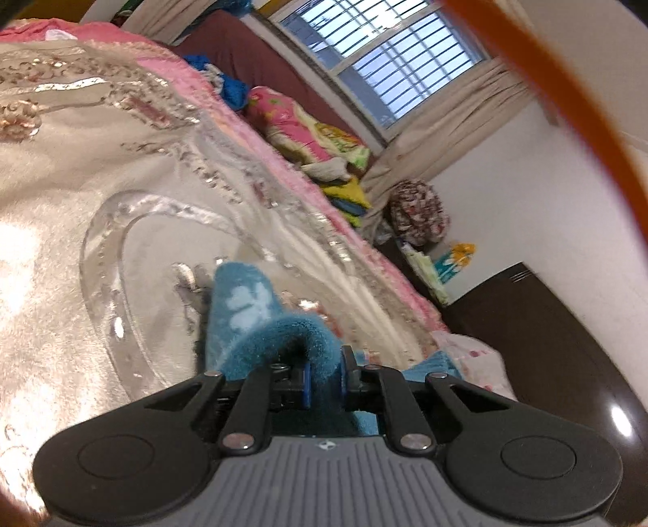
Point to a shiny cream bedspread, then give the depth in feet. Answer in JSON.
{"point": [81, 183], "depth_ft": 0.6}

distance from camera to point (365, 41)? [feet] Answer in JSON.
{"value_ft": 6.5}

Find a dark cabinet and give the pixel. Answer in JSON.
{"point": [547, 324]}

